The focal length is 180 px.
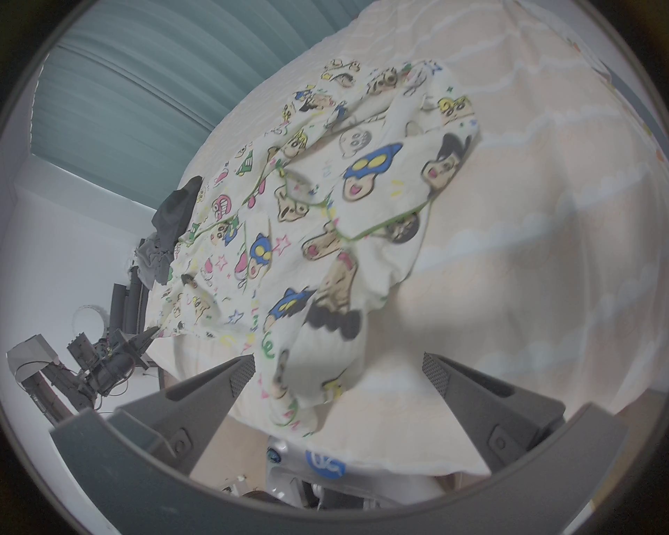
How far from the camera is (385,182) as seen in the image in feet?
0.38

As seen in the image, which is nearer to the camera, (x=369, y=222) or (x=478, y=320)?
(x=478, y=320)

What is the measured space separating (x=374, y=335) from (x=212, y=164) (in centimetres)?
75.7

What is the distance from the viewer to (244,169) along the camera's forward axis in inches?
9.89

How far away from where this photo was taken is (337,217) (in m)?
0.13

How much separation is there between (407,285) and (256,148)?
0.28 metres

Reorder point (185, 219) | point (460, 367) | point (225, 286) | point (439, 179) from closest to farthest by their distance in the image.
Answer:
point (460, 367) → point (439, 179) → point (225, 286) → point (185, 219)

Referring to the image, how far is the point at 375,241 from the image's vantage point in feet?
0.40

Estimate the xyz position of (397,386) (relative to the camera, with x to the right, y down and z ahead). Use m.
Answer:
(0.040, 0.076, 0.098)

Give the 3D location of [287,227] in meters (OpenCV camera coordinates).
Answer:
(-0.047, -0.041, 0.178)

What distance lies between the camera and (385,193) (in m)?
0.12

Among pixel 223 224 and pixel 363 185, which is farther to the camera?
pixel 223 224

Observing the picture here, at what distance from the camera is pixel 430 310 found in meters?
0.10

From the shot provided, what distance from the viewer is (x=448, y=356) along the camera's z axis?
8.8 cm

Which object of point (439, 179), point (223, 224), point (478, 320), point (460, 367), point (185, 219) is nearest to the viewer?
point (460, 367)

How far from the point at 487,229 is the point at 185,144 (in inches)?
86.41

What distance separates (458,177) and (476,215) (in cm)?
3.3

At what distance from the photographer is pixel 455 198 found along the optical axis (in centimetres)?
10.5

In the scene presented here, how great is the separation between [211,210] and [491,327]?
42.7cm

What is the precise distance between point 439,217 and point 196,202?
653 millimetres

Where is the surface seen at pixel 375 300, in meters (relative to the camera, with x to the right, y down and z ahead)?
(0.026, 0.021, 0.111)

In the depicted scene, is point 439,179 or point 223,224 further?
point 223,224

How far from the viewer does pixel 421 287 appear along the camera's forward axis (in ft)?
0.34
